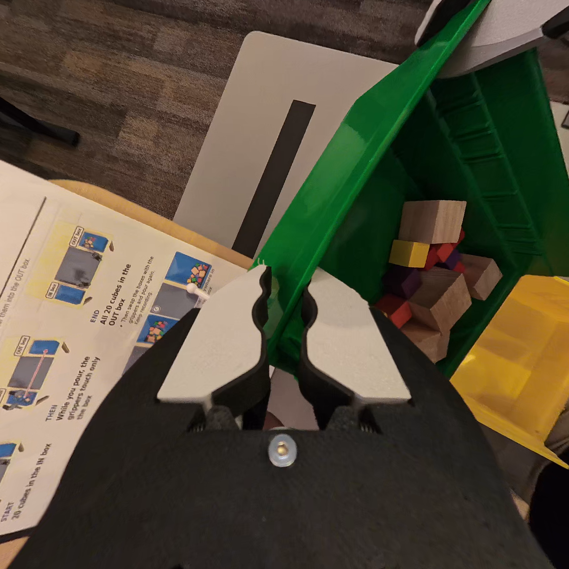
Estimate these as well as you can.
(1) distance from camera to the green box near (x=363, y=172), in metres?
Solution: 0.11
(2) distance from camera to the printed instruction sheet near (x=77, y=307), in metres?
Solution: 0.19
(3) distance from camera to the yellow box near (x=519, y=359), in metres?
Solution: 0.40
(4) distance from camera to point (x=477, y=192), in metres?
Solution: 0.21
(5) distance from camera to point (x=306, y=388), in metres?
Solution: 0.07
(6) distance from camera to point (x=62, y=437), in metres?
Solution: 0.21
